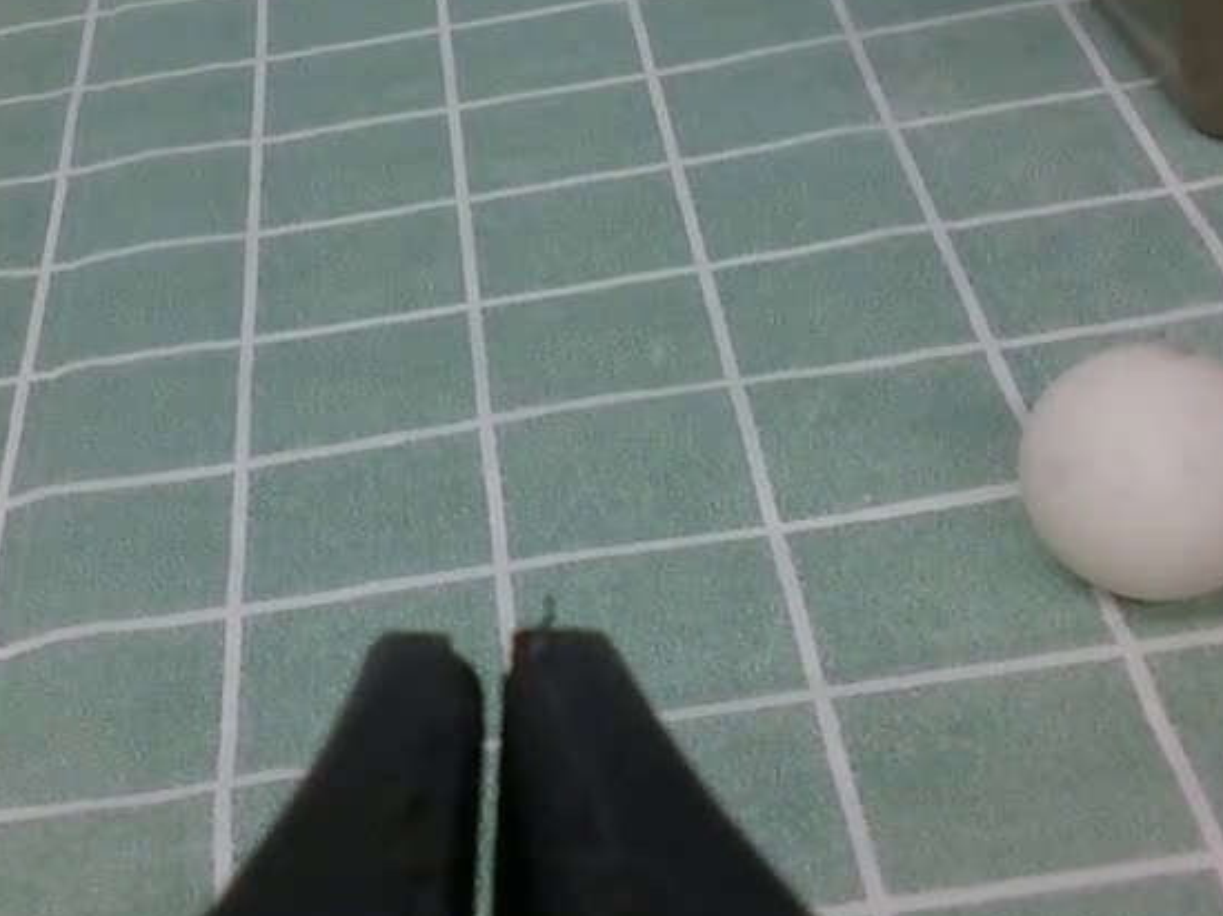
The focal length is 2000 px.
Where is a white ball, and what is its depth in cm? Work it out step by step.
Location: (1152, 445)
Endpoints: (1156, 345), (1156, 599)
Apparent size = 599 - 345 = 254 px
True size ≈ 3.9 cm
Depth = focal length * true size / apparent size = 2000 * 3.9 / 254 = 30.7 cm
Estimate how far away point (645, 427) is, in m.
0.366
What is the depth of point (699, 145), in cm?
43.6
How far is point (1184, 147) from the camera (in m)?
0.408
